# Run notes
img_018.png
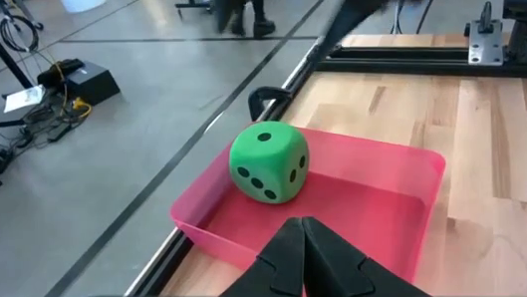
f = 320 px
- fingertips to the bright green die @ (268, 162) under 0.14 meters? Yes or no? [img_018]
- No.
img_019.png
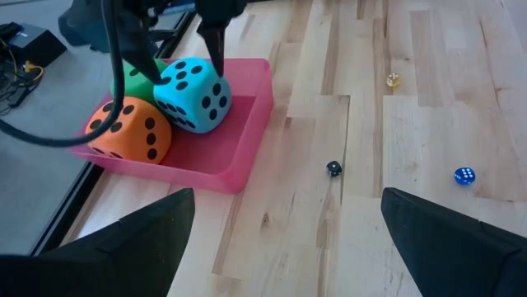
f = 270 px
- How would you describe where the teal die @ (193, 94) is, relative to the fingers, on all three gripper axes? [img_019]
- Left 0.105 meters, then up 0.006 meters, then forward 0.256 meters.
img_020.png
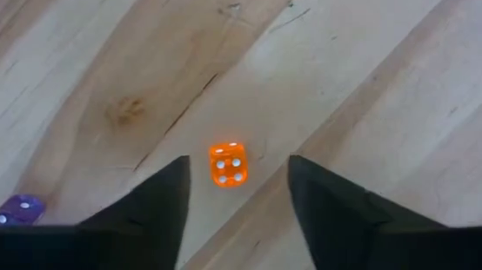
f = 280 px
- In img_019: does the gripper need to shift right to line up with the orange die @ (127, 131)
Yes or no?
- No.
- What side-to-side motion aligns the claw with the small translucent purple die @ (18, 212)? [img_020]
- Left 0.095 meters.
